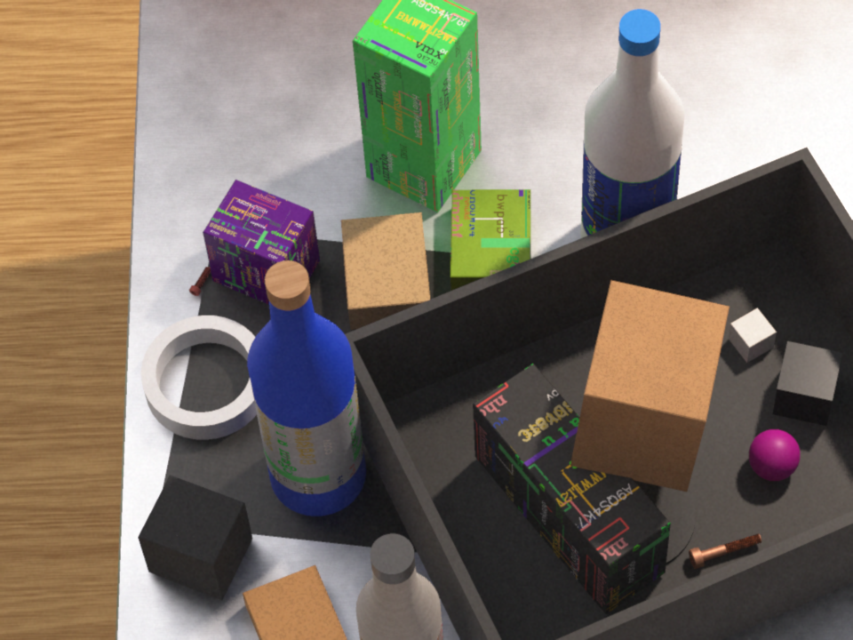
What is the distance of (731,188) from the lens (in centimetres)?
203.8

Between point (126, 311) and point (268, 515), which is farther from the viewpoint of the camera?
point (126, 311)

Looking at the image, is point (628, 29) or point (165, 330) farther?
point (165, 330)

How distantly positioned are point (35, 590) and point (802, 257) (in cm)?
95.8

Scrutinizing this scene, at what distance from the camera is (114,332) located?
111.85 inches

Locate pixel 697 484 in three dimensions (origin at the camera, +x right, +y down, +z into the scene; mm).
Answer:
(211, 128, 2044)

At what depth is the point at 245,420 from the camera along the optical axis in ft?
6.828

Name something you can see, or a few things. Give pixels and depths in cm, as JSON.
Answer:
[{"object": "block", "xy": [807, 383], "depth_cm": 203.5}]

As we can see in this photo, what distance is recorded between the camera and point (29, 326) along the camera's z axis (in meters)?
2.848

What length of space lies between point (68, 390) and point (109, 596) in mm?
247

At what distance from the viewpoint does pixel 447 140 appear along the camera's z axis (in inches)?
83.19

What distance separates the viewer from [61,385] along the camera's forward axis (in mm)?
2811

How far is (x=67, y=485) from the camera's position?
9.029 feet

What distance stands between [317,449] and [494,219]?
296 millimetres

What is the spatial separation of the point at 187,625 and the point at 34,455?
2.642 ft

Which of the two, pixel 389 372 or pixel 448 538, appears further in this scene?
pixel 389 372

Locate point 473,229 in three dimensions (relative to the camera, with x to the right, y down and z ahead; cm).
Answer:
(3.8, -7.3, 213.5)

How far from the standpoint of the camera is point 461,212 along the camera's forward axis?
2143mm
